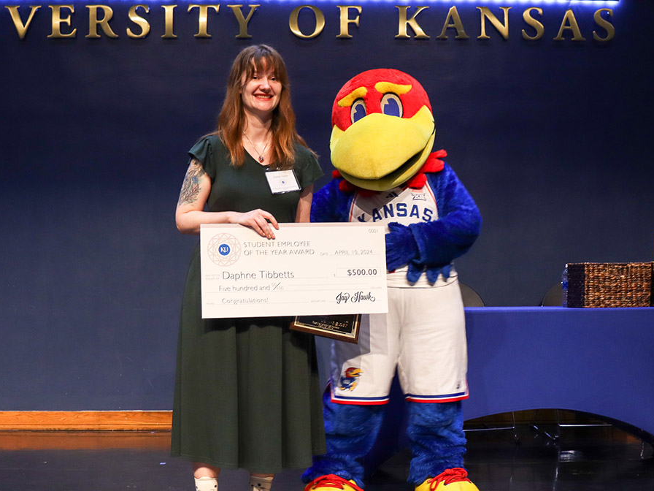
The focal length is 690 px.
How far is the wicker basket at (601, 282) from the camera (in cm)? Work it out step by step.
Opposite edges: (563, 284), (651, 284)
Physical size ≈ 39.6 cm
Apparent size = 651 - 563 = 88 px
Depth = focal length * physical size / apparent size = 690 * 39.6 / 88 = 310.5 cm
